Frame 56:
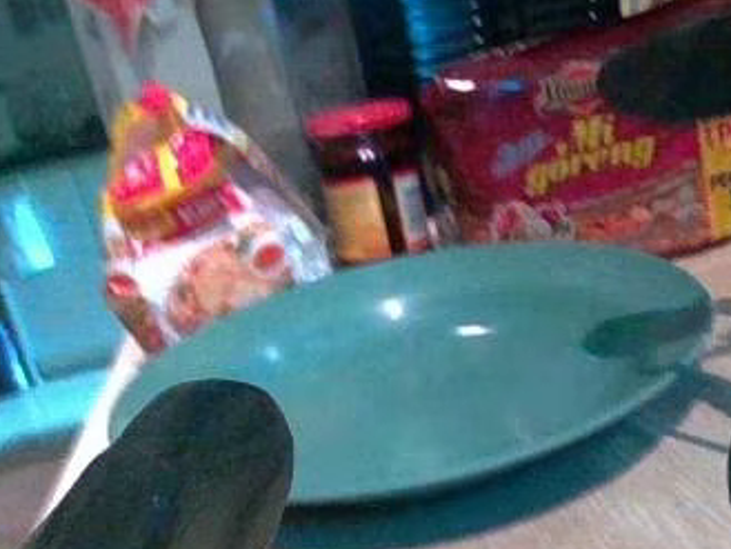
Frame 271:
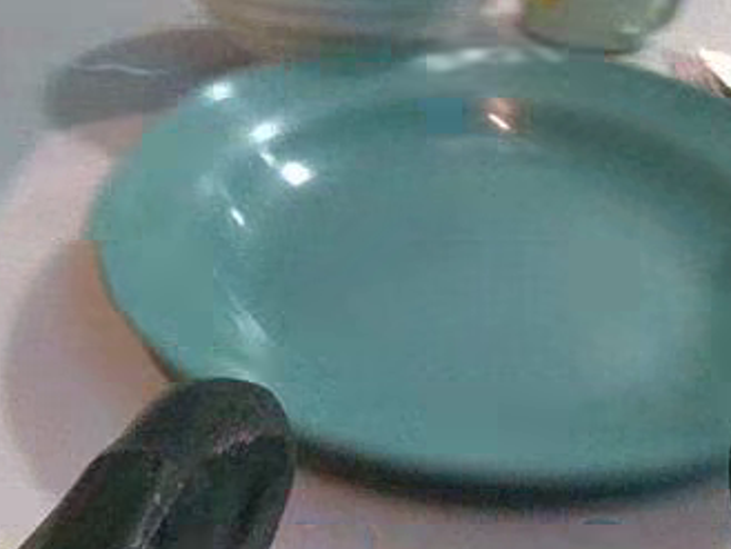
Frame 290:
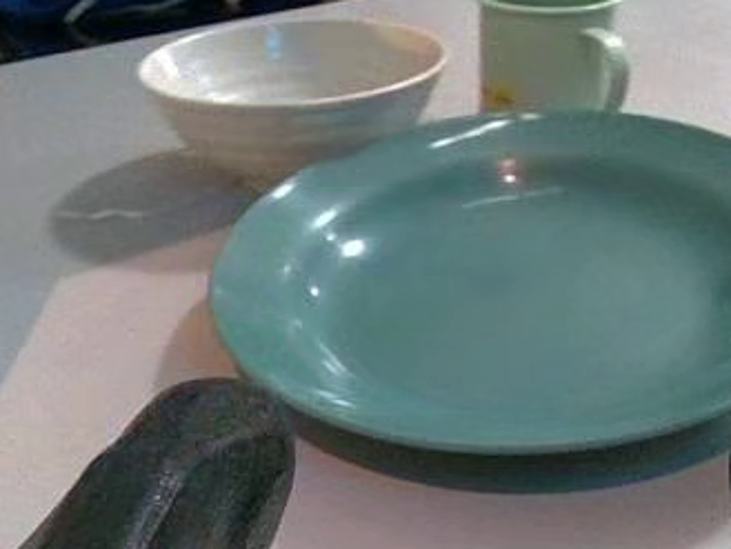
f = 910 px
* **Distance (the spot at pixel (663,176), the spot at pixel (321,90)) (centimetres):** 19
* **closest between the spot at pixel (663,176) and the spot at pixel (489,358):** spot at pixel (489,358)
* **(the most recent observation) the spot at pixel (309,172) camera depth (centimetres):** 39
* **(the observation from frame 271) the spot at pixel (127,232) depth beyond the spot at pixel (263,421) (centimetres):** 17
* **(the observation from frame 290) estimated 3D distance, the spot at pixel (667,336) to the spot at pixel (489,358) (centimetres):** 6
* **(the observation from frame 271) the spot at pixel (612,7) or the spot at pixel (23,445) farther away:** spot at pixel (612,7)
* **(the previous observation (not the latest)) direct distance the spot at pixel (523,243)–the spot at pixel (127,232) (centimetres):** 12
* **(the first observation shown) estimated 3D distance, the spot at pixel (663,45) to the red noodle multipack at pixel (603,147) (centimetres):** 20
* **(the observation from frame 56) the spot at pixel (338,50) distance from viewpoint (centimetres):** 55
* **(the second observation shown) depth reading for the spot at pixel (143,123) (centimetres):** 37
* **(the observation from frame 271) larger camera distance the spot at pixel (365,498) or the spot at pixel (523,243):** spot at pixel (523,243)
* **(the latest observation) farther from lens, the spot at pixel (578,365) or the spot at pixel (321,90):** spot at pixel (321,90)
